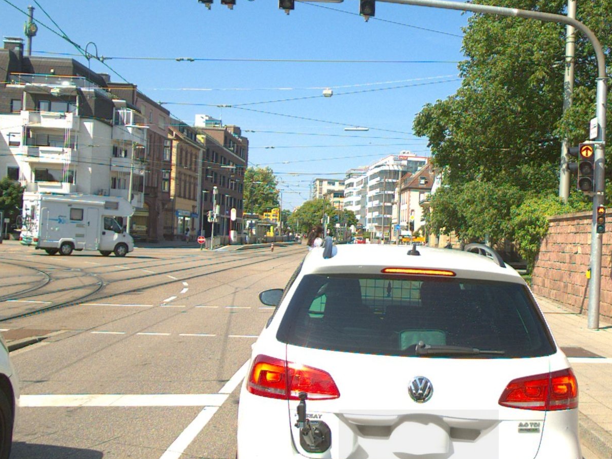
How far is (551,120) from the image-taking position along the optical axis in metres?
25.6

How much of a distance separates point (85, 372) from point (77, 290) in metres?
12.2

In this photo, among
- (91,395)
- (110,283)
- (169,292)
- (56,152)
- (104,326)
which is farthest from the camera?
(56,152)

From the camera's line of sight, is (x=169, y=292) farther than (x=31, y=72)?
No

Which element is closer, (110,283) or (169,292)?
(169,292)

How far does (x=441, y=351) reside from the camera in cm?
357

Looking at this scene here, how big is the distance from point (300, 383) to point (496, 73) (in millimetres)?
20163

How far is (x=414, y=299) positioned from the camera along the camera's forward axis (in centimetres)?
382

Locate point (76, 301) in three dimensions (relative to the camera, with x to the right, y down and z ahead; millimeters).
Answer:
(-4743, 1432, 17626)

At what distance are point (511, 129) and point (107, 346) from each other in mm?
18611

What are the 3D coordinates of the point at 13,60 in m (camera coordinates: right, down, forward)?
(-25.18, -13.90, 74.12)

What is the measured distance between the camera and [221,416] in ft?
23.1

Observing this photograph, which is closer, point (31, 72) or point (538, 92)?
point (538, 92)

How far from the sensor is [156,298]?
62.6 ft

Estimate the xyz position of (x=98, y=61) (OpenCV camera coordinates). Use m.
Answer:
(-4.97, -3.86, 20.45)

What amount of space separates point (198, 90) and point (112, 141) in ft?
121

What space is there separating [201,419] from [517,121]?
74.5 ft

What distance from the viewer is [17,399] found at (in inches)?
204

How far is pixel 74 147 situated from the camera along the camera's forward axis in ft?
238

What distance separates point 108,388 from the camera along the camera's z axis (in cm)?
800

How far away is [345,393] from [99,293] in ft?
56.2

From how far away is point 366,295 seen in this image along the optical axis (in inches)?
146

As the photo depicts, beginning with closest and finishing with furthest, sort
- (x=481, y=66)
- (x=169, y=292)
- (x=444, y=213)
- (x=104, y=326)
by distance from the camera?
(x=104, y=326) < (x=169, y=292) < (x=481, y=66) < (x=444, y=213)
